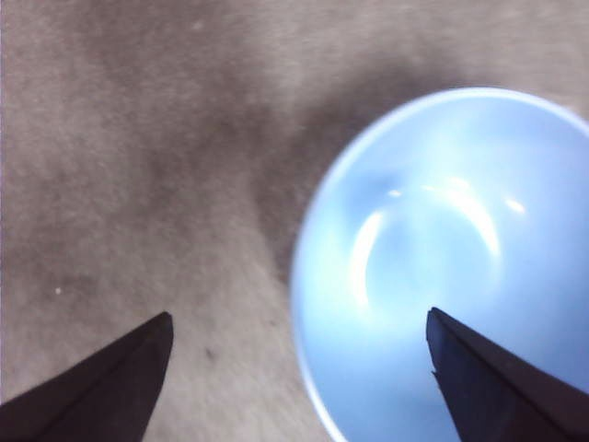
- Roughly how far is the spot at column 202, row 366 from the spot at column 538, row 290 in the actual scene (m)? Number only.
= 0.144
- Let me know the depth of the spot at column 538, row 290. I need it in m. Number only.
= 0.177
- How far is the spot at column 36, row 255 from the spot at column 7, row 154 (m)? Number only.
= 0.040
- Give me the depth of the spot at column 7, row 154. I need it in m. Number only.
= 0.161
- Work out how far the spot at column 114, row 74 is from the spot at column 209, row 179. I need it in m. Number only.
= 0.056
